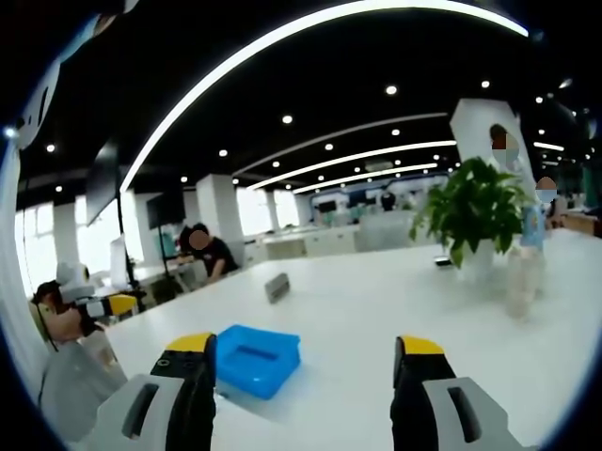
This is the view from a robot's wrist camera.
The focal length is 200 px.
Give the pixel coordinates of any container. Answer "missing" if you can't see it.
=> (x=253, y=357)
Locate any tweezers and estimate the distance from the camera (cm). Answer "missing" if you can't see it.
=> missing
